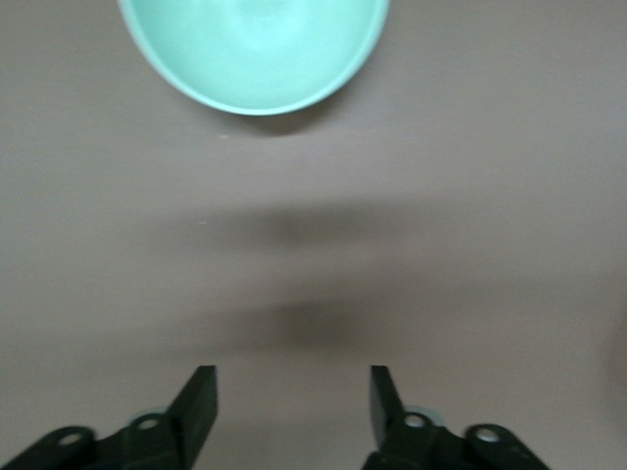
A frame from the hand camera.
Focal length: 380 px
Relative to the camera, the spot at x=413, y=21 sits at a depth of 24 centimeters.
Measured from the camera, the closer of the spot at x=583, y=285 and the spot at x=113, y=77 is the spot at x=113, y=77.
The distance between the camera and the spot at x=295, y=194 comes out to 26 centimeters.
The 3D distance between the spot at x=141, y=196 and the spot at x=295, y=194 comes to 11 centimeters.
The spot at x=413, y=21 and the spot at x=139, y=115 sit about 19 centimeters from each other.
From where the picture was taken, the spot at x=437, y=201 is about 27 centimeters away.
